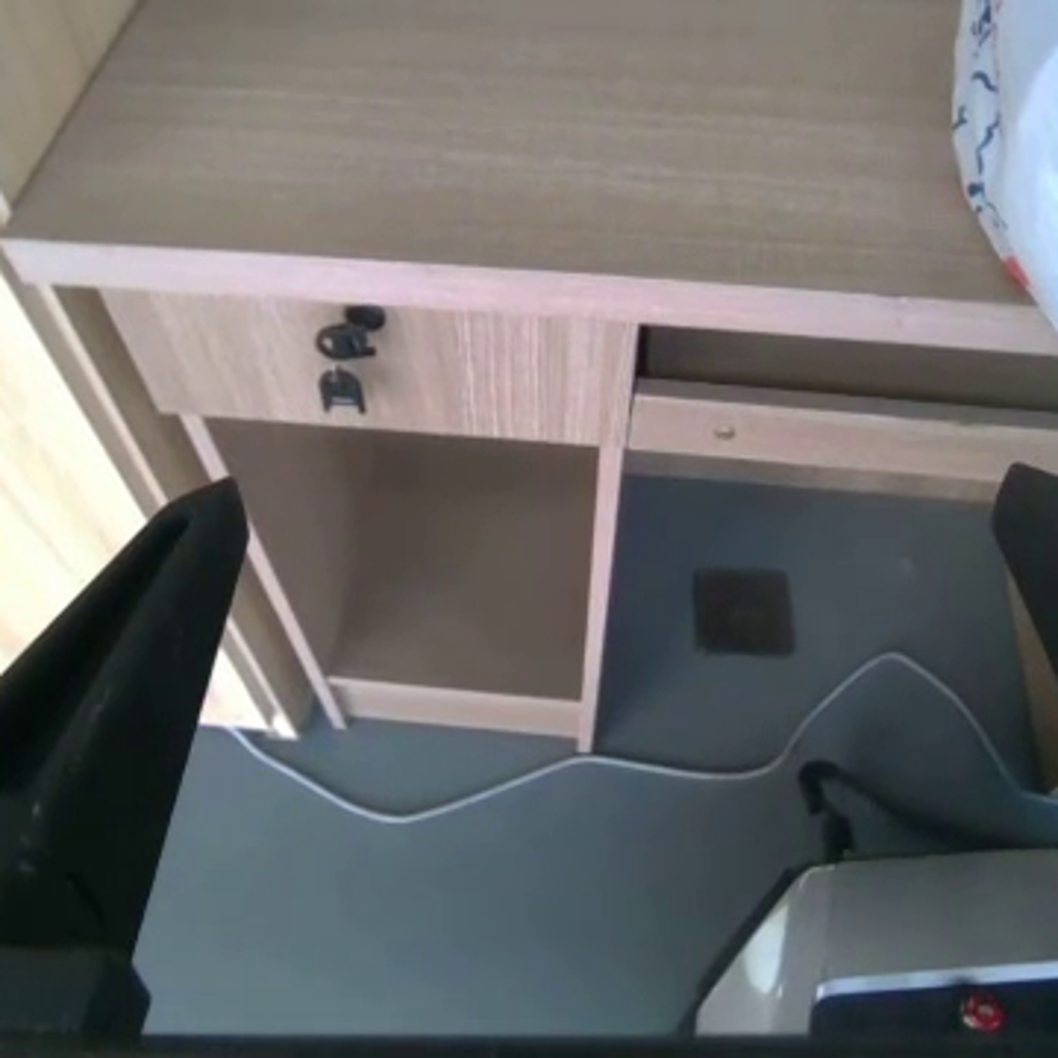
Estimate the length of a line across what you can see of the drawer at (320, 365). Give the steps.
Real size ≈ 27.1 cm
Opposite edges: (132, 353), (628, 385)
Size in the image = √((628 − 132)² + (385 − 353)²) = 497 px
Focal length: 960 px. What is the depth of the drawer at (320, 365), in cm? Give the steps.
Depth = focal length × real size / size in the image = 960 × 27.1 / 497 = 52.3 cm
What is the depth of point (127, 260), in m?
0.453
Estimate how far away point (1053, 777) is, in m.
0.960
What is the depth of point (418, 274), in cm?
44.3
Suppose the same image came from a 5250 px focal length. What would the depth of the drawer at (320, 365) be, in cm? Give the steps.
Depth = focal length × real size / size in the image = 5250 × 27.1 / 497 = 286.3 cm
